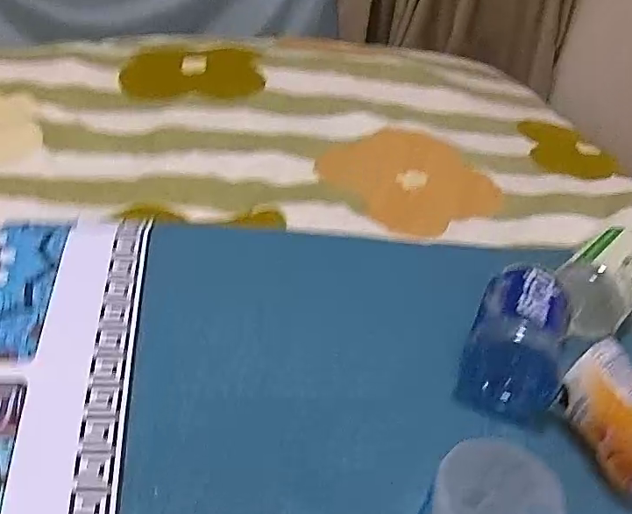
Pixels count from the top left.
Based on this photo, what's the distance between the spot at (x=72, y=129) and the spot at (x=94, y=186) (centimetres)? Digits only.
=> 16.4
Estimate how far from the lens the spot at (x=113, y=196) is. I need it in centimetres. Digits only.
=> 84.7
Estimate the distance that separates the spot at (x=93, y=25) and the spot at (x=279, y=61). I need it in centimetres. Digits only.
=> 59.4
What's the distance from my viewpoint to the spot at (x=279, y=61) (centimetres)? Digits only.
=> 121.0
